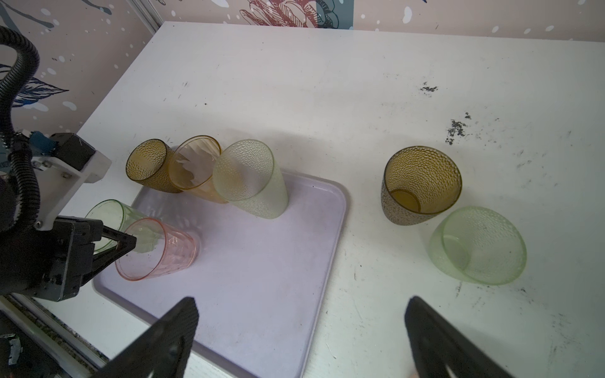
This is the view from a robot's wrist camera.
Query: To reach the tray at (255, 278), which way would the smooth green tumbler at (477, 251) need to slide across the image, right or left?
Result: left
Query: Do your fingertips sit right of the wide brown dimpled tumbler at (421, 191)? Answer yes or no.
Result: no
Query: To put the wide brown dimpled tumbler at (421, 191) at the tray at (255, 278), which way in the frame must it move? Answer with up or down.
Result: down
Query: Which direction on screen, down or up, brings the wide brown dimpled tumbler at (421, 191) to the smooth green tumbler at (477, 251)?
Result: down
